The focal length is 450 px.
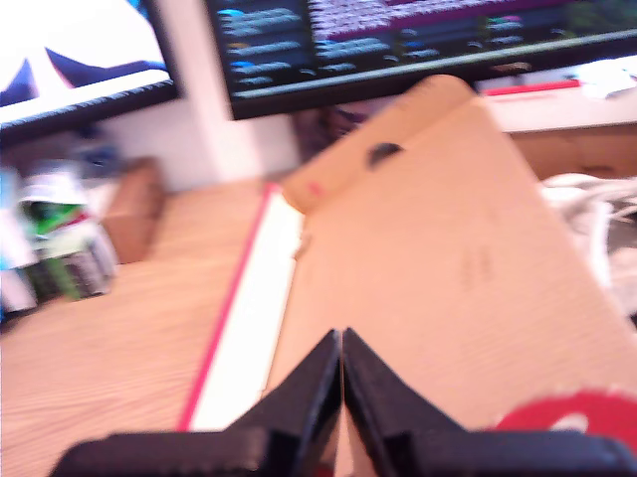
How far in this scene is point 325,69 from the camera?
1.518 ft

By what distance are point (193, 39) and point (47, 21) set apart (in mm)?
151

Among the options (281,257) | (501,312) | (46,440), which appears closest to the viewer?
(501,312)

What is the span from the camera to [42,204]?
1.404ft

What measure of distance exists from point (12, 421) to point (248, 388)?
0.178 metres

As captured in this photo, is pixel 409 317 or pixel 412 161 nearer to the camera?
pixel 409 317

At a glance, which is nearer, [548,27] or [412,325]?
[412,325]

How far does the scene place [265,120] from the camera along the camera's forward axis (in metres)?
0.583

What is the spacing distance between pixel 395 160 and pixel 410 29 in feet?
0.472

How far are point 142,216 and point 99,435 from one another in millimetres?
249

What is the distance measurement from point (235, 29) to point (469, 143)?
0.253 meters

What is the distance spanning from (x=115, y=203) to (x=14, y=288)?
0.410 ft

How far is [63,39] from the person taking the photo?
42.6cm

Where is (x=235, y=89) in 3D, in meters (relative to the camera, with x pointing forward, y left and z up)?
(0.465, 0.097, 0.163)

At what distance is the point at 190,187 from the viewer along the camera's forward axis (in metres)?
0.614

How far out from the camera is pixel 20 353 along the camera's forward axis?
368 mm

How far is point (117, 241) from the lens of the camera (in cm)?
45.5

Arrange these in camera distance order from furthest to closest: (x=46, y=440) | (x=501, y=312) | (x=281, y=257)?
(x=281, y=257) > (x=46, y=440) > (x=501, y=312)

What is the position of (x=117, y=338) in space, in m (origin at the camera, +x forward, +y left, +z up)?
(0.369, 0.173, -0.074)

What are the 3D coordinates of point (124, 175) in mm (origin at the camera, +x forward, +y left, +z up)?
(540, 244, 87)

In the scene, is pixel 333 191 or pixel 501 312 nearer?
pixel 501 312

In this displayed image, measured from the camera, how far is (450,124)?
1.288ft

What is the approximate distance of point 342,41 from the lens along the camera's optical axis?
449 millimetres
